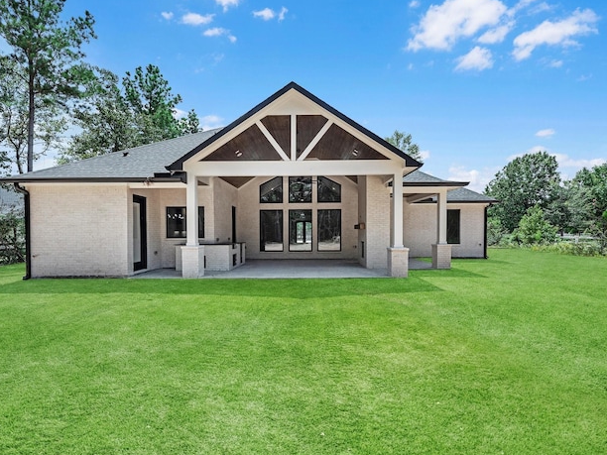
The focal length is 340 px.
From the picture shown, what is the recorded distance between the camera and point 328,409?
3051mm

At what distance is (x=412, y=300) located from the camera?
714 cm

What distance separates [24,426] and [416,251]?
15.5 meters

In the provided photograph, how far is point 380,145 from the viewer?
31.5ft

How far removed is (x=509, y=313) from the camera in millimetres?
6167

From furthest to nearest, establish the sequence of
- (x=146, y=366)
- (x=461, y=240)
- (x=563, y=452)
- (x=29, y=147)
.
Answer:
(x=29, y=147), (x=461, y=240), (x=146, y=366), (x=563, y=452)

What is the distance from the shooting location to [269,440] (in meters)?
2.61

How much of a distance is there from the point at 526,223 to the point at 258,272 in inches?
824

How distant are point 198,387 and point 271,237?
13158 mm

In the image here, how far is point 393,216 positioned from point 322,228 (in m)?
6.32

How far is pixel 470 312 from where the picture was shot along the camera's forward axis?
246 inches

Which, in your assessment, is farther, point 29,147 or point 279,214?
point 29,147

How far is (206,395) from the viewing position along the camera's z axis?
332 centimetres

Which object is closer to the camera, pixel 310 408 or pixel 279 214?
pixel 310 408

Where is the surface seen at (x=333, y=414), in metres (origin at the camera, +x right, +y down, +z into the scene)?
(0.26, 1.64, 2.97)

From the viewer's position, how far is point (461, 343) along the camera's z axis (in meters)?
4.69

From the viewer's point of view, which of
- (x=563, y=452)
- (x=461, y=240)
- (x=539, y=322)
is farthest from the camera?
(x=461, y=240)

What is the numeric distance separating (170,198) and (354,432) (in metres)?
11.4

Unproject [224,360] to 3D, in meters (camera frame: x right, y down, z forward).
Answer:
(-0.96, 1.62, 4.17)

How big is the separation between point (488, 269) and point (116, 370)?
38.8 ft

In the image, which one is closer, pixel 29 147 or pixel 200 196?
pixel 200 196

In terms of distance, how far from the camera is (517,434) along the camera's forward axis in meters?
2.67

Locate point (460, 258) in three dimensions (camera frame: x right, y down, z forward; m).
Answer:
(7.41, 1.45, 16.01)
